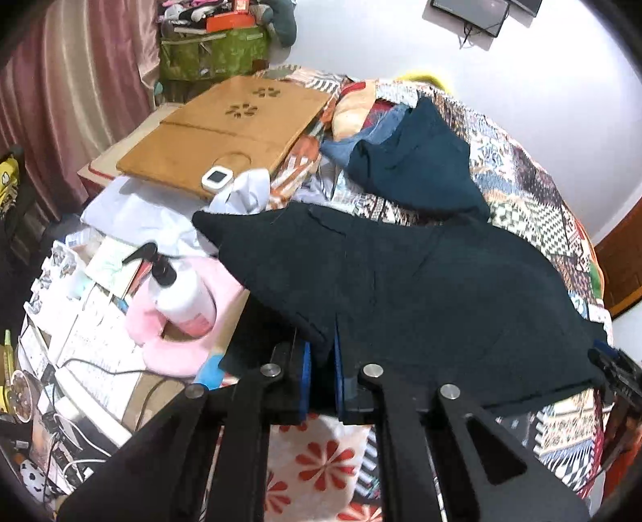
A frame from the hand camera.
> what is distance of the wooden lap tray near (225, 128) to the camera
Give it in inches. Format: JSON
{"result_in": 17.3}
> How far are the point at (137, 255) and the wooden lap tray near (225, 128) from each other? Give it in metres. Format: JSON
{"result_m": 0.369}
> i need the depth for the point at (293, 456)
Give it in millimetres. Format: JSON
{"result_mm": 130}
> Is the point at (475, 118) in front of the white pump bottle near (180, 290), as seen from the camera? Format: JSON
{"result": false}
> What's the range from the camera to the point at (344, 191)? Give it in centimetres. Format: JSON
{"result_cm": 38.7}
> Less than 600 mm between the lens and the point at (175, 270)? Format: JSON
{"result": true}
